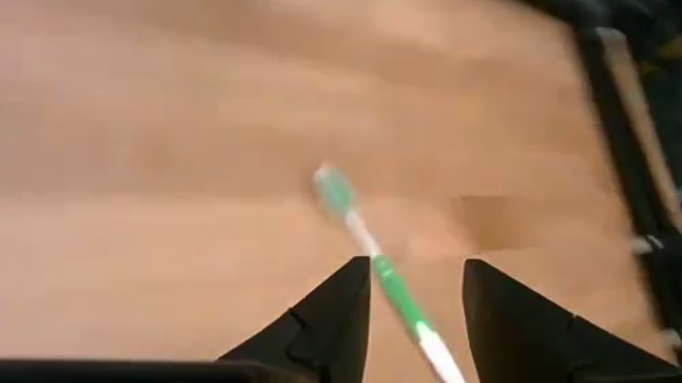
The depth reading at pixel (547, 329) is 66mm.
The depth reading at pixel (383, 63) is 356mm.
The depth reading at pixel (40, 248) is 197mm.
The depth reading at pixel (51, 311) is 192mm.
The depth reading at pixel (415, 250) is 309mm.
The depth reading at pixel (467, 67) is 421mm.
